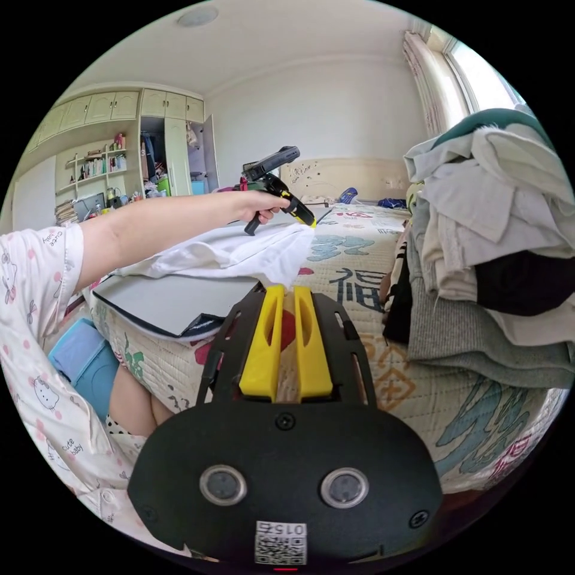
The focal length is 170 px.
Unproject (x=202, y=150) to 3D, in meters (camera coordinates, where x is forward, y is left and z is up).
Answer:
(2.856, 1.994, 3.347)

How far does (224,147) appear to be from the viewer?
271.6 centimetres

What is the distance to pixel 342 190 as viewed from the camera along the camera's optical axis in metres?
2.506

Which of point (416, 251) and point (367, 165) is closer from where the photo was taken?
point (416, 251)

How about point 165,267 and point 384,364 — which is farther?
point 165,267

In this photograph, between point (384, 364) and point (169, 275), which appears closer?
point (384, 364)

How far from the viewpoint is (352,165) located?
2299mm

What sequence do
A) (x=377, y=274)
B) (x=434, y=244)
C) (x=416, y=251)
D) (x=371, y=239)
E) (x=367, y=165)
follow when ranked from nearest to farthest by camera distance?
(x=434, y=244)
(x=416, y=251)
(x=377, y=274)
(x=371, y=239)
(x=367, y=165)

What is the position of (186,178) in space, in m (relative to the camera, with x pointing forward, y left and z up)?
(2.721, 2.104, 2.372)

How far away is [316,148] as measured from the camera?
2.352 m

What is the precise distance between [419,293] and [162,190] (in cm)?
393.0

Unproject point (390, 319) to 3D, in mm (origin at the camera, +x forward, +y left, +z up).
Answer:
(174, -122, -33)

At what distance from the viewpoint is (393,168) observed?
209.0 cm

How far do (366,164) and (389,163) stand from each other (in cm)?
41.3

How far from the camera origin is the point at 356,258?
1.170ft

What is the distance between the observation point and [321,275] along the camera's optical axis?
0.306 metres

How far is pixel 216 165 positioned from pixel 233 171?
50.0 centimetres

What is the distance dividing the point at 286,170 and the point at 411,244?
329.5 cm

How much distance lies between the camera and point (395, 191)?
7.359 feet

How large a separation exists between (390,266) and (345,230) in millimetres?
314

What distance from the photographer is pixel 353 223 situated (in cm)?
71.0

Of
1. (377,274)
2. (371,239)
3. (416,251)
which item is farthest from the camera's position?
(371,239)

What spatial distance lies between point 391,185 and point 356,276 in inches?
123.11
